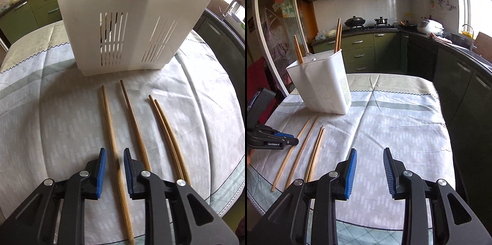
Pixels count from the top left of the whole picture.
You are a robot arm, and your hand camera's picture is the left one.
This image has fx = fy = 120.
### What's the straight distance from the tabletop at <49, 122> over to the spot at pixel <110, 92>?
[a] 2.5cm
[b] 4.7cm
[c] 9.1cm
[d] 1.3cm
c

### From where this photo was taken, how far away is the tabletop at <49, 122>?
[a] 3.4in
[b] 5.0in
b

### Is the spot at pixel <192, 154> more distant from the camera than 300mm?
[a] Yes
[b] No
b

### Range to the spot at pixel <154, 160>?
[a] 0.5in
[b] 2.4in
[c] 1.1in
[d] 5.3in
d

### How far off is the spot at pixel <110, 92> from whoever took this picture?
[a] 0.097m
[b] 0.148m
b

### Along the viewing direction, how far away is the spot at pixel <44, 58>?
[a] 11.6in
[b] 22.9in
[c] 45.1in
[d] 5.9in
d

